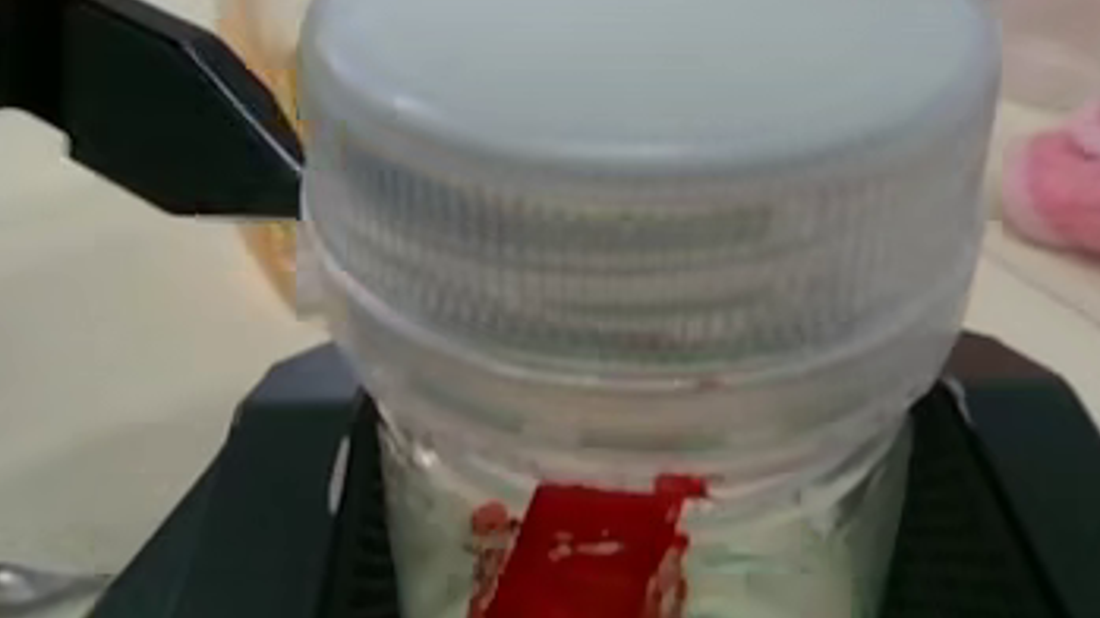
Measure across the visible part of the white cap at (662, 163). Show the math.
True size ~ 3.5 cm
Opposite edges: (309, 145), (979, 181)
Size in the image = sqrt((979 - 309)**2 + (181 - 145)**2) = 671 px
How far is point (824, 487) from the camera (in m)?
0.07
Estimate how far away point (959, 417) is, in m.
0.07
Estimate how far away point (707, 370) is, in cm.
6.1
